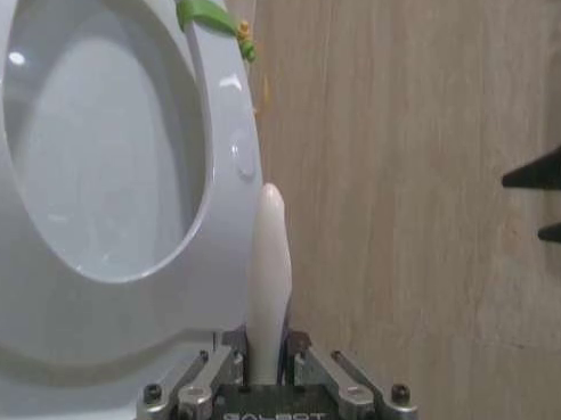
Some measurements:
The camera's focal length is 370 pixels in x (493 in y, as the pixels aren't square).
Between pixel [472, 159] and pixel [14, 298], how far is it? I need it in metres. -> Approximately 0.645 metres.
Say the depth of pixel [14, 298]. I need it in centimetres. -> Looks like 28.6 centimetres.
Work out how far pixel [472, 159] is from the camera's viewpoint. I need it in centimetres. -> That's 63.3 centimetres.
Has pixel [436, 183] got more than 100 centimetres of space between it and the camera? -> no
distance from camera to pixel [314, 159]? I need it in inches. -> 33.3 inches or so.
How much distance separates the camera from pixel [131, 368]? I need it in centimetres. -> Roughly 38.9 centimetres.
